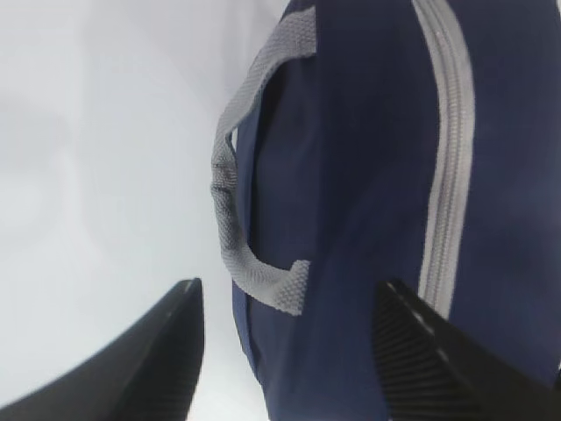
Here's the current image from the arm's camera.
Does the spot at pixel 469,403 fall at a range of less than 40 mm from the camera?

No

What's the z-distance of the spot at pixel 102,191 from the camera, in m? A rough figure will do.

It's about 0.39 m away.

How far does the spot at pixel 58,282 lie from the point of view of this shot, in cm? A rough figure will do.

Roughly 38 cm.

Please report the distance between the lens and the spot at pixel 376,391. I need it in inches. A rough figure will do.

Looks like 6 in.

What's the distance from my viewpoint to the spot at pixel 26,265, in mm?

It's roughly 381 mm from the lens.

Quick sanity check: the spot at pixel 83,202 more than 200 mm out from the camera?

Yes

